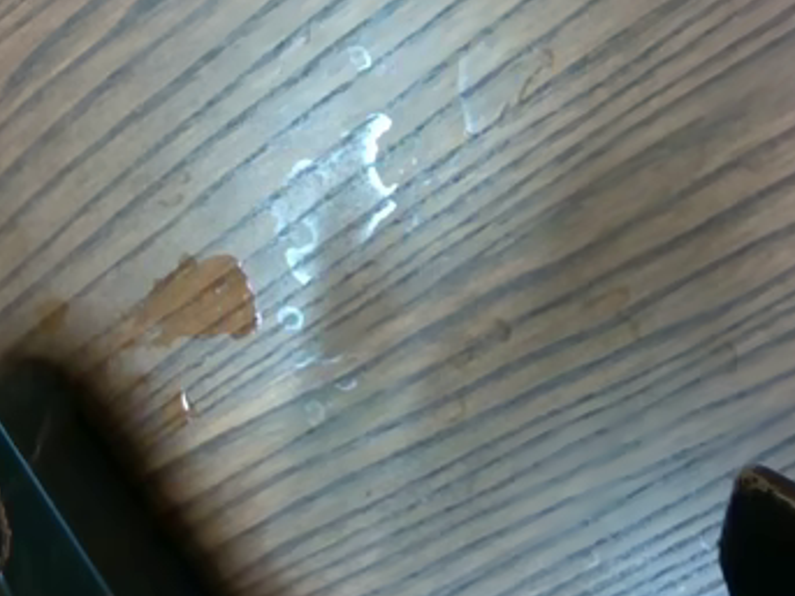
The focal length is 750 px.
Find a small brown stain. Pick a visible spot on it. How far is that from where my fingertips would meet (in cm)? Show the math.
Where the fingertips would meet: pixel (358, 505), depth ~ 9.5 cm
Small brown stain: pixel (205, 298), depth ~ 21.1 cm
Forward = object depth - fingertip depth = 21.1 - 9.5 = 11.6 cm
Right of the fingertips ~ -4.3 cm
Down from the fingertips ~ -1.6 cm
Straight-line distance = sqrt(forward**2 + right**2 + down**2) = sqrt(11.6**2 + (-4.3)**2 + (-1.6)**2) = 12.5 cm
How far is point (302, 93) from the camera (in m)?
0.201
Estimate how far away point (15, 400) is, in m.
0.188
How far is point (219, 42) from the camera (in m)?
0.203
